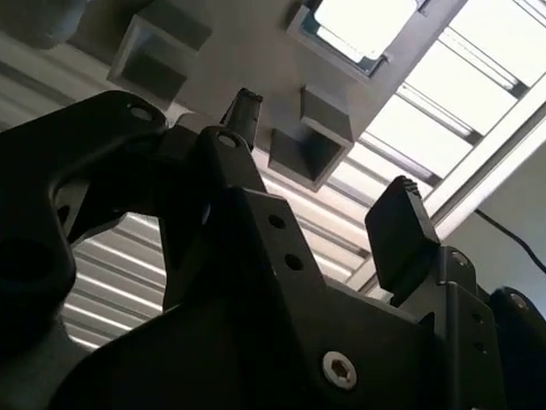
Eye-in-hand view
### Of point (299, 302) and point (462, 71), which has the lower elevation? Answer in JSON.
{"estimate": "point (462, 71)"}

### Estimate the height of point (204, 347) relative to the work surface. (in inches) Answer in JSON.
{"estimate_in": 8}

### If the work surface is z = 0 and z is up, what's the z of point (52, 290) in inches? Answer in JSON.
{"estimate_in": 8}

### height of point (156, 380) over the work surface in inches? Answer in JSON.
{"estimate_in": 8}

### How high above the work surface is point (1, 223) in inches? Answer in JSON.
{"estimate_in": 8}

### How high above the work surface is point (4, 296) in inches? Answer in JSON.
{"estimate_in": 8}

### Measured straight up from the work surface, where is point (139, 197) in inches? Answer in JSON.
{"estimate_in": 7}

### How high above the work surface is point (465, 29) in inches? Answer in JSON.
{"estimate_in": 0}

